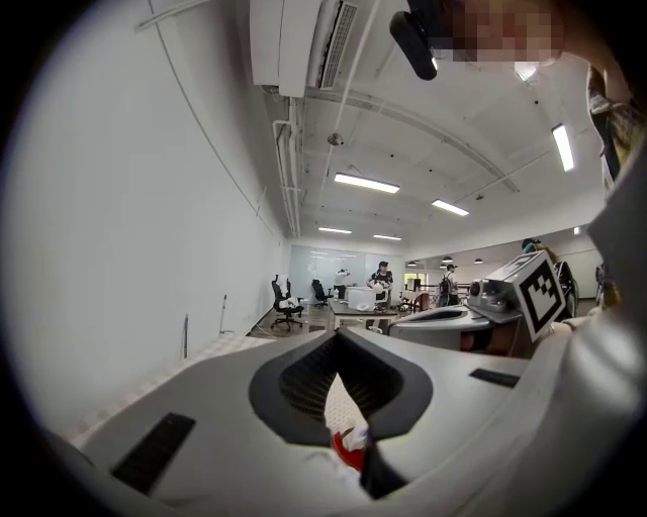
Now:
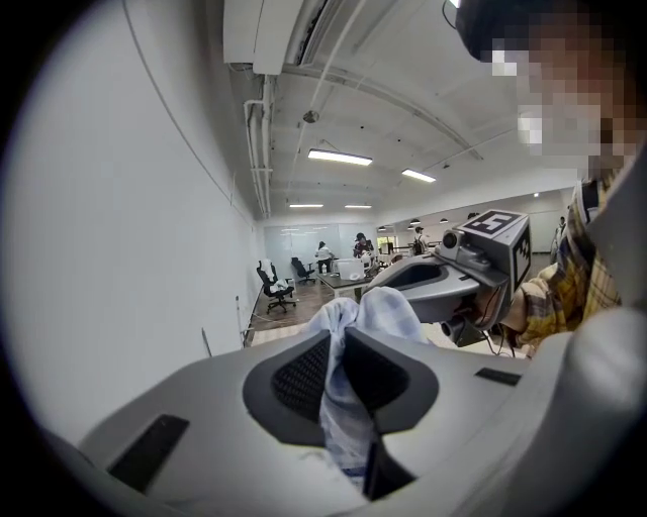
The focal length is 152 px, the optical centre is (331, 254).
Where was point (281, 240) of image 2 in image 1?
[307, 261]
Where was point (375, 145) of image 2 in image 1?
[405, 175]
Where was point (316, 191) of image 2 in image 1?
[347, 217]
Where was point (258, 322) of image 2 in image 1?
[258, 333]
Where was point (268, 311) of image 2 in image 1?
[273, 325]
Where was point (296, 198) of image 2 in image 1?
[326, 222]
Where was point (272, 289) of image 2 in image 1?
[281, 304]
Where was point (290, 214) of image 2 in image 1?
[319, 237]
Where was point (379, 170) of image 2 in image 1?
[410, 201]
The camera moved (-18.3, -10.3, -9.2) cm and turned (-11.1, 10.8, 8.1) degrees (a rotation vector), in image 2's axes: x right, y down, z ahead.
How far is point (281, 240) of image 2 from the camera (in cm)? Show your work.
In image 1: (307, 261)
Lens distortion: small
Corrected for the turn = (307, 261) rotated by (11.1, -10.8, -8.1) degrees = (275, 237)
Shift in x = 275 - 281 = -6 px, too small to triangulate
Depth by eye ≈ 530.3 cm
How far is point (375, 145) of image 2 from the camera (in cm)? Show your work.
In image 1: (405, 175)
Lens distortion: too large to triangulate
Depth by eye ≈ 311.1 cm
